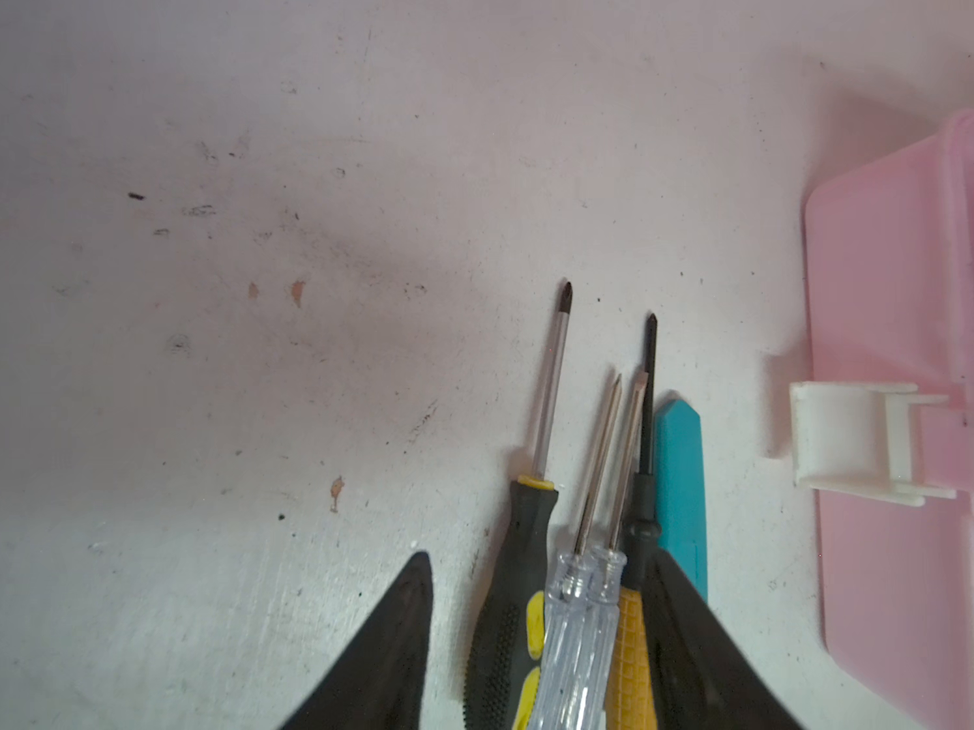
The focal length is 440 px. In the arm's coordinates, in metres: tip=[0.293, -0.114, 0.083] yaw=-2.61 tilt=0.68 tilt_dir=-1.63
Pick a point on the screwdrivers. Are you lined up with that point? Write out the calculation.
Screwdrivers: pixel (515, 624)
Spot straight below the gripper: (447, 496)
Gap right in the image ≈ 0.019 m
Gap up in the image ≈ -0.037 m
Image right, in the arm's axes = (cos(yaw), sin(yaw)) = (cos(-2.61), sin(-2.61)) = (-0.862, -0.507)
Image up, in the arm's axes = (-sin(yaw), cos(yaw)) = (0.507, -0.862)
Move = gap right × image right + gap up × image up = 0.019 × (-0.862, -0.507) + (-0.037) × (0.507, -0.862) = (-0.035, 0.022) m
Goal = tip + move = (0.293, -0.114) + (-0.035, 0.022) = (0.258, -0.092) m
Distance to move = √((-0.035)² + 0.022²) = 0.041 m
Lined up (within 0.02 m)? 0.041 ≥ 0.02, so no
